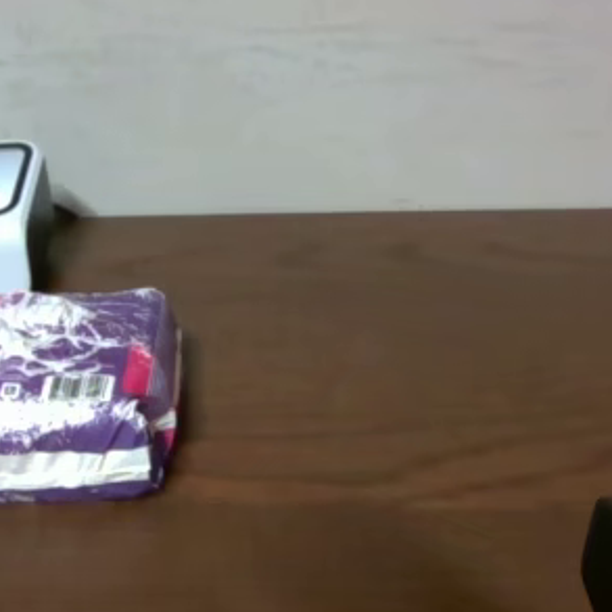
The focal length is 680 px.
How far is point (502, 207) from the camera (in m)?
0.598
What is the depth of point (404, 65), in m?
0.541
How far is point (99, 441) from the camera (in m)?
0.304
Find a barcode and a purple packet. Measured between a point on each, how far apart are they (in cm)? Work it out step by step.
Barcode: at (67, 389), depth ≈ 30.9 cm
Purple packet: at (30, 420), depth ≈ 30.0 cm
Gap in the image plane ≈ 2.0 cm
Depth gap = 30.9 - 30.0 = 0.9 cm
Straight-line distance = √(gap in the image plane² + depth gap²) = √(2.0² + 0.9²) = 2.2 cm
